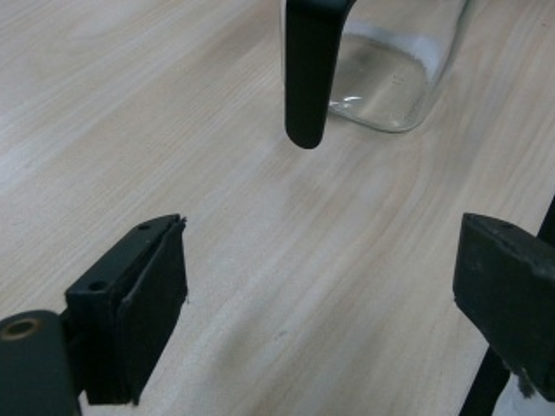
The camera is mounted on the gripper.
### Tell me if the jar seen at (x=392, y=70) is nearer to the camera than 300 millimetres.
yes

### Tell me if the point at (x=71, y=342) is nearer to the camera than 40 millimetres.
no

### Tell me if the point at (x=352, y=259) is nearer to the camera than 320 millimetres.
yes

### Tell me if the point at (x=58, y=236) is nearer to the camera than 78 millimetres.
no

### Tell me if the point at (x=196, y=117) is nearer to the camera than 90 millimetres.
no

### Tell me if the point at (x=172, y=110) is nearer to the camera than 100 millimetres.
no

